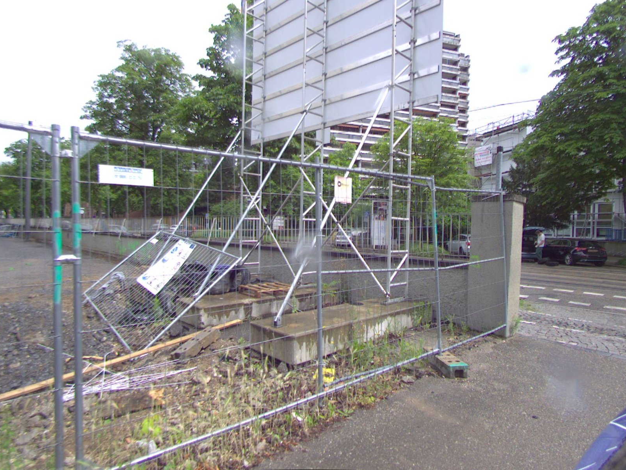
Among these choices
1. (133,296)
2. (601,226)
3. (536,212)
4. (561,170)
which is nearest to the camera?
(133,296)

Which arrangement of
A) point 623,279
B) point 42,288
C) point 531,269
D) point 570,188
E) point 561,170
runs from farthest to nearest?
point 570,188 > point 561,170 > point 531,269 > point 623,279 > point 42,288

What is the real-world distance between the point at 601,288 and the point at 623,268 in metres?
9.63

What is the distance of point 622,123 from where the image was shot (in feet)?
59.2

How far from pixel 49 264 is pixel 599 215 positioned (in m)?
37.5

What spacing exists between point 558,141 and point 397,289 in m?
17.9

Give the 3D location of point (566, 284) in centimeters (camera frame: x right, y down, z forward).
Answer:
(795, 151, 1224)

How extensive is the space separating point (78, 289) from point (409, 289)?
7.25 meters

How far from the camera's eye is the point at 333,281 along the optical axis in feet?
25.7

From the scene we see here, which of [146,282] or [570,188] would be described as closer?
[146,282]

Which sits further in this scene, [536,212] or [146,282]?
[536,212]

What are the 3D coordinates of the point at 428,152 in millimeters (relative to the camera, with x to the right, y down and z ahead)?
(8875, -6072, 29813)

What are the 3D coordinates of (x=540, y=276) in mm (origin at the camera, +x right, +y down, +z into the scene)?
(8255, 1446, 14198)

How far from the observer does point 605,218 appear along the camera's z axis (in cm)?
3130

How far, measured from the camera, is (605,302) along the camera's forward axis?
9.66 m

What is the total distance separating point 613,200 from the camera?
101 ft

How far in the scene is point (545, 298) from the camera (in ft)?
33.4

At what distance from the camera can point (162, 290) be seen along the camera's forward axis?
6.46 meters

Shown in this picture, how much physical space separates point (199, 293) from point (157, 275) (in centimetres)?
83

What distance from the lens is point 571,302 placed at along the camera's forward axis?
9716 millimetres

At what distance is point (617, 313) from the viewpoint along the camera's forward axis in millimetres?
8290

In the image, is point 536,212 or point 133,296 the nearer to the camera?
point 133,296

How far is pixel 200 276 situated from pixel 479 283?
13.8 feet
